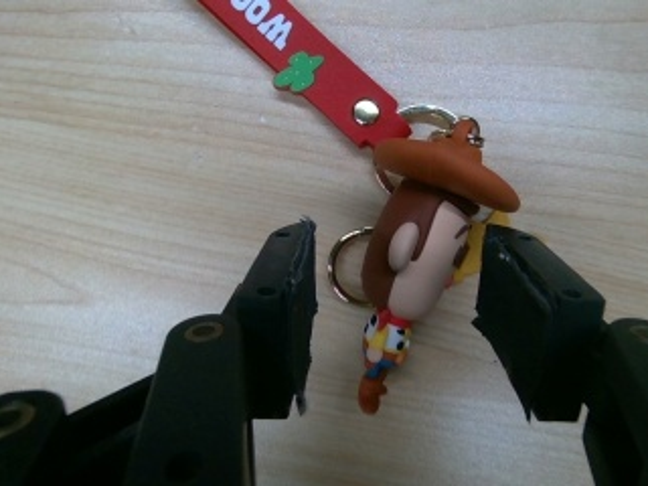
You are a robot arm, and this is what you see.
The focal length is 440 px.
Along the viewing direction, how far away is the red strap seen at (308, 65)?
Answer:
12.4 cm
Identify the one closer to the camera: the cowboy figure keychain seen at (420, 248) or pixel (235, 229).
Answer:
The cowboy figure keychain seen at (420, 248)
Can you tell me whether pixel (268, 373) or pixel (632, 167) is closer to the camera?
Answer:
Pixel (268, 373)
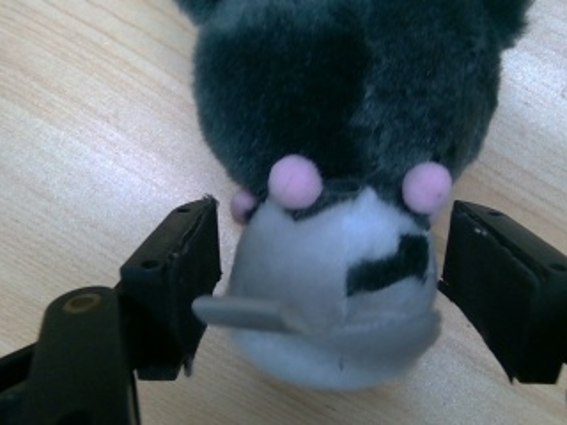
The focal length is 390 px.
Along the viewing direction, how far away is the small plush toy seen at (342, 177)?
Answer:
8.2 cm
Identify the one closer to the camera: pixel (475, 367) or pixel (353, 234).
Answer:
Pixel (353, 234)
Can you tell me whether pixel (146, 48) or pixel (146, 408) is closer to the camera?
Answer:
Pixel (146, 48)
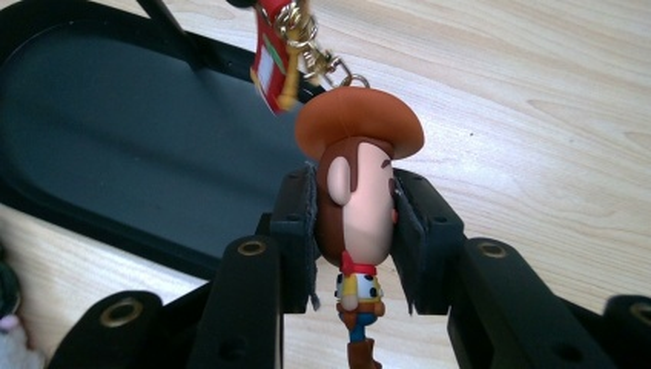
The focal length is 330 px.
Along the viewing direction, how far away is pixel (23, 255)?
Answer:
24.8 cm
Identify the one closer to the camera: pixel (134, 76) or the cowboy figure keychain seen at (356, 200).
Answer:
The cowboy figure keychain seen at (356, 200)
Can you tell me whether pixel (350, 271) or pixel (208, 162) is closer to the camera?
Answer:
Pixel (350, 271)
